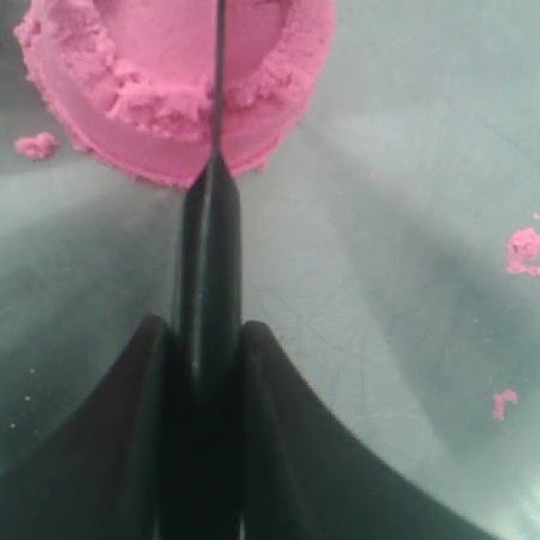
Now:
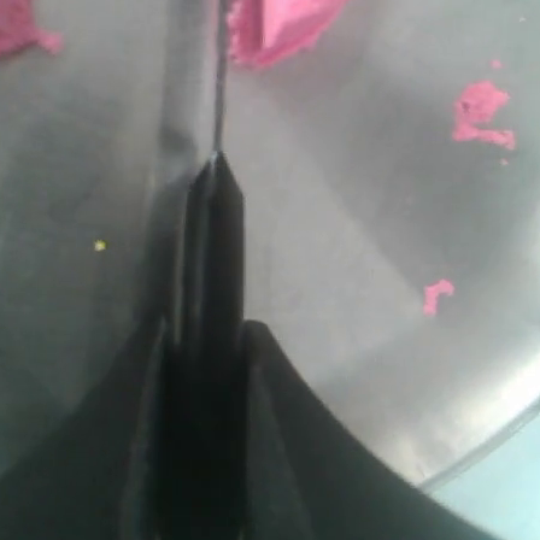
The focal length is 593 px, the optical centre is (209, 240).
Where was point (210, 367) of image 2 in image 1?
moved
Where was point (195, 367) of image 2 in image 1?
moved
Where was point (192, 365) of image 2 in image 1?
moved
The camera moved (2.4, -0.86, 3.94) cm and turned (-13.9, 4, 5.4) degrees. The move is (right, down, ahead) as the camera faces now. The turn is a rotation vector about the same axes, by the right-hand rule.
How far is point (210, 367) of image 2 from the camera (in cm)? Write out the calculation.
Same point in image 1: it moved, so can't triangulate
Estimated depth ≈ 11.0 cm
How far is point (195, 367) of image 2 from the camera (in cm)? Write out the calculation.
Same point in image 1: it moved, so can't triangulate
Estimated depth ≈ 11.0 cm
